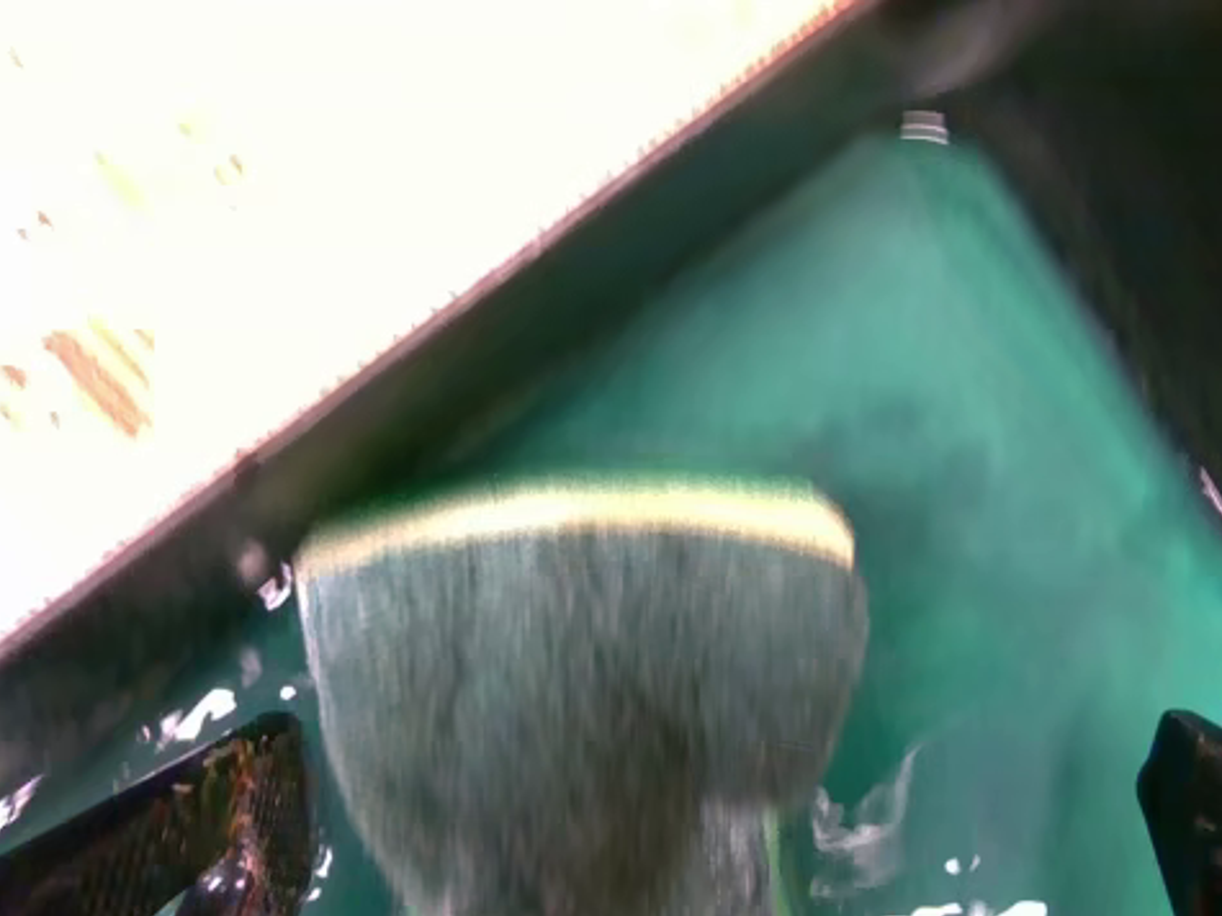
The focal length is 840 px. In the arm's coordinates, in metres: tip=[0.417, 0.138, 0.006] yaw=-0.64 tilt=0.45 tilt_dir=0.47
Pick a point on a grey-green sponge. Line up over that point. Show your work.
Grey-green sponge: at (580, 696)
Going straight down, the gripper lands at: (724, 761)
Offset right in the image ≈ -0.018 m
Offset up in the image ≈ 0.012 m
Image right, in the arm's axes = (cos(yaw), sin(yaw)) = (cos(-0.64), sin(-0.64)) = (0.802, -0.597)
Image up, in the arm's axes = (-sin(yaw), cos(yaw)) = (0.597, 0.802)
Move = offset right × image right + offset up × image up = -0.018 × (0.802, -0.597) + 0.012 × (0.597, 0.802) = (-0.007, 0.020) m
Goal = tip + move = (0.417, 0.138) + (-0.007, 0.020) = (0.410, 0.158) m
Distance to move = √((-0.007)² + 0.020²) = 0.021 m
Lined up to begin with (within 0.02 m)? 0.021 ≥ 0.02, so no
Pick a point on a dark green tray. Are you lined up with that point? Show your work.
Dark green tray: at (989, 410)
Going straight down, the gripper lands at: (724, 761)
Offset right in the image ≈ 0.040 m
Offset up in the image ≈ 0.041 m
Image right, in the arm's axes = (cos(yaw), sin(yaw)) = (cos(-0.64), sin(-0.64)) = (0.802, -0.597)
Image up, in the arm's axes = (-sin(yaw), cos(yaw)) = (0.597, 0.802)
Move = offset right × image right + offset up × image up = 0.040 × (0.802, -0.597) + 0.041 × (0.597, 0.802) = (0.057, 0.009) m
Goal = tip + move = (0.417, 0.138) + (0.057, 0.009) = (0.474, 0.147) m
Distance to move = √(0.057² + 0.009²) = 0.058 m
Lined up (within 0.02 m)? 0.058 ≥ 0.02, so no
